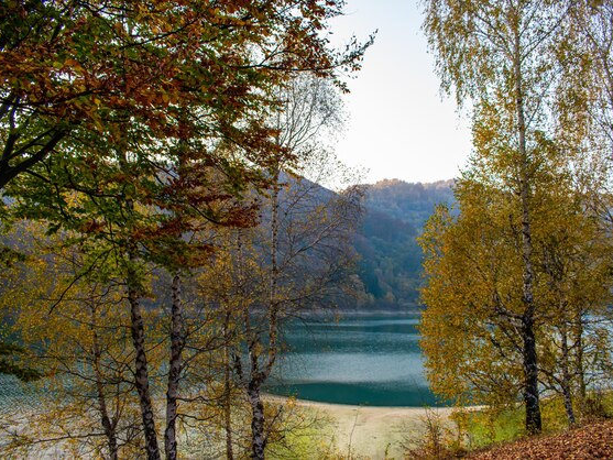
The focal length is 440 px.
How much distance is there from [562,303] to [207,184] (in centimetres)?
870

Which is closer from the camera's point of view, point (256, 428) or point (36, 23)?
point (36, 23)

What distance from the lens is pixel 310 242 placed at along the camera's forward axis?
33.7ft

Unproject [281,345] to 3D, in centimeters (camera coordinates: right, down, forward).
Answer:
(-55, 252, 960)

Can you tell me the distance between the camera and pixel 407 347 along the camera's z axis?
165ft

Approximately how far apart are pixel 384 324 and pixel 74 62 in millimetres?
79481

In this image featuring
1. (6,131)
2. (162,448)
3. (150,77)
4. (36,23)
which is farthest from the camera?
(162,448)

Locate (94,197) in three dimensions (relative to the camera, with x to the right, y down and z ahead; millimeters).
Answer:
(-2346, -358, 4868)

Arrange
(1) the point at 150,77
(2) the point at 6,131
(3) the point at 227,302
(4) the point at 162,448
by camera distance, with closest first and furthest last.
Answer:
(1) the point at 150,77 < (2) the point at 6,131 < (3) the point at 227,302 < (4) the point at 162,448

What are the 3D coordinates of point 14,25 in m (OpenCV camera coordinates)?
(-2.38, -1.66, 3.60)

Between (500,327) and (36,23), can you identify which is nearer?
(36,23)

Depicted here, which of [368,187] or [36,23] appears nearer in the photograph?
[36,23]

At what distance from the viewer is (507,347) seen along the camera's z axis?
1096 cm

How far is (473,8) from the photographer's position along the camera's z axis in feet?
34.5

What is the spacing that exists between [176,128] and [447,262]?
29.1 feet

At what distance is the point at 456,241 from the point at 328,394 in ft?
71.3

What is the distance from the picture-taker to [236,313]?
9558 mm

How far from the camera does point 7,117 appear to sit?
548 centimetres

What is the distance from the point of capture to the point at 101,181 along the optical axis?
5.28 m

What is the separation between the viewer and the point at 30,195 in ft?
16.9

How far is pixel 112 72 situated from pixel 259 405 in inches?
331

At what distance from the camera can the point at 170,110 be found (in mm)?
4057

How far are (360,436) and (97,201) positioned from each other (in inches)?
690
